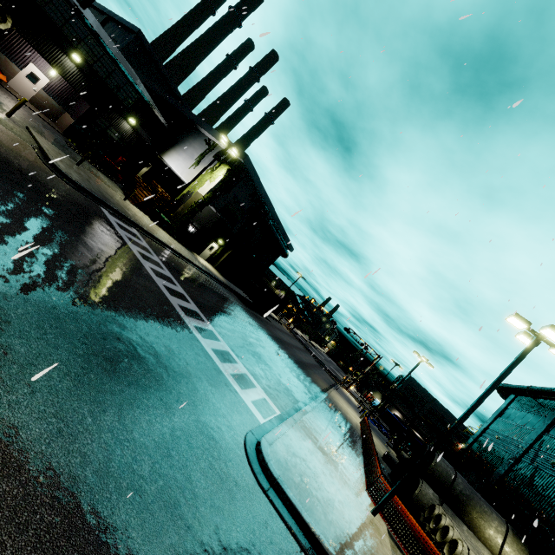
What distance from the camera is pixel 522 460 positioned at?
21.8 m

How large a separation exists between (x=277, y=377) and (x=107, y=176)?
23.0 metres

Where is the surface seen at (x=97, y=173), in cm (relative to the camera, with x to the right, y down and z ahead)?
(-1469, -846, 2266)

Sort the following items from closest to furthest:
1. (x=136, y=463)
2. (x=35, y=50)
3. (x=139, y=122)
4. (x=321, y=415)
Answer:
(x=136, y=463) → (x=321, y=415) → (x=35, y=50) → (x=139, y=122)

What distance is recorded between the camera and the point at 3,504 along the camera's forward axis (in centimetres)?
296

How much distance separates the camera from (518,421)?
86.4 feet

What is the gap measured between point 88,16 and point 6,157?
21841 millimetres

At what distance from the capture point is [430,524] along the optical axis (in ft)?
43.7

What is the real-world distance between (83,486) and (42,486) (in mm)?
519

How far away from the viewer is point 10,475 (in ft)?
10.5

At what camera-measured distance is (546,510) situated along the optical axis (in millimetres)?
16922

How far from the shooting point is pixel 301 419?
43.8 ft

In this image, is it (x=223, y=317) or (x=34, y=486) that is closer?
(x=34, y=486)

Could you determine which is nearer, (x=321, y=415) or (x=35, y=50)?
(x=321, y=415)

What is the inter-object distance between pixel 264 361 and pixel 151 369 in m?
11.8

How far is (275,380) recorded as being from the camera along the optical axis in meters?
16.5

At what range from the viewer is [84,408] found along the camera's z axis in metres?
4.68

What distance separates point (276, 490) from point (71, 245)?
31.1 ft

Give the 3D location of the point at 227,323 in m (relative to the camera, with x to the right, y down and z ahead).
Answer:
(-3.25, 3.03, 18.11)

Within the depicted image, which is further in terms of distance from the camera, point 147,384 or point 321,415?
point 321,415

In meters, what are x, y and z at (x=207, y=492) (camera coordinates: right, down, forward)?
(-1.36, 4.17, 5.39)

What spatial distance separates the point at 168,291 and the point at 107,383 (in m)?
8.26

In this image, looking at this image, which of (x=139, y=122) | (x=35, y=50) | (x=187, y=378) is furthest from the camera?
(x=139, y=122)
